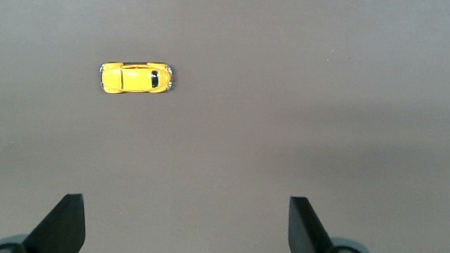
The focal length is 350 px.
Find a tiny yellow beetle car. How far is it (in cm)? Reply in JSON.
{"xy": [151, 78], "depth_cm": 52.1}
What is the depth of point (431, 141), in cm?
56.1
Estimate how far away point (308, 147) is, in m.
0.566
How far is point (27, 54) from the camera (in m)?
0.556
